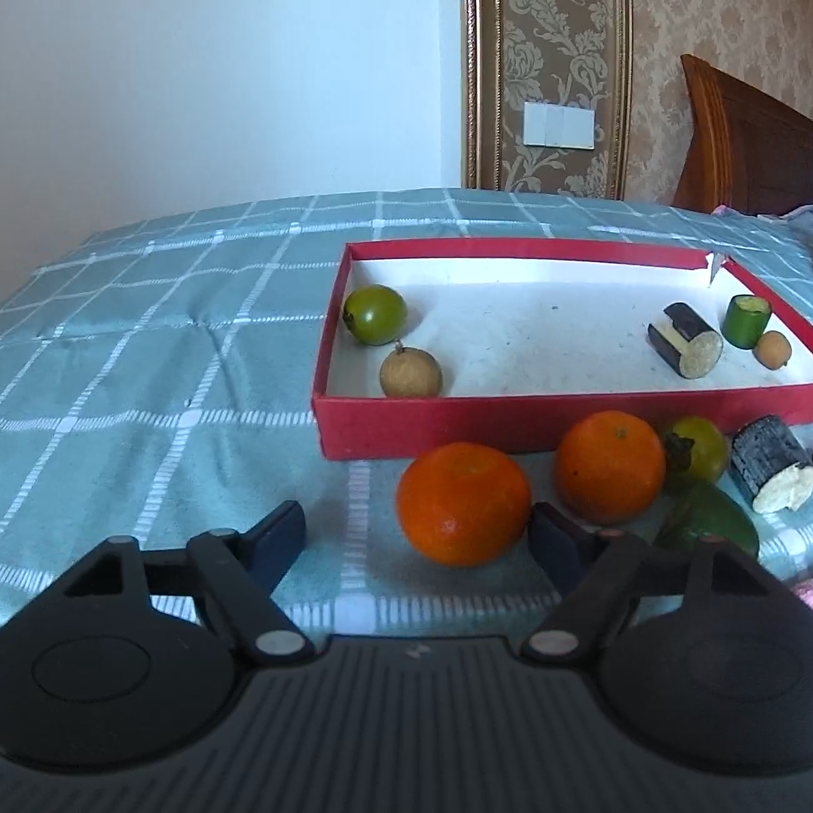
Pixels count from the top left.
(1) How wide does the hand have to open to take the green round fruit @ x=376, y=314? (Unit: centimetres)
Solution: 4cm, roughly.
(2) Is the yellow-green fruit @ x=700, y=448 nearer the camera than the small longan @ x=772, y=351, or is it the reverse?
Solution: It looks like the yellow-green fruit is nearer.
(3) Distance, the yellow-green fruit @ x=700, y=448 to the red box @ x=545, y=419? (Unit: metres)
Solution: roughly 0.07m
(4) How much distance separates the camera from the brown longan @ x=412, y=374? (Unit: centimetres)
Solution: Estimated at 21cm.
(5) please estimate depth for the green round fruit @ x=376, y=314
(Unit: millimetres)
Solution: Its depth is about 249mm.
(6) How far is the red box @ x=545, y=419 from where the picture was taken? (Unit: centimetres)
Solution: The red box @ x=545, y=419 sits about 18cm away.
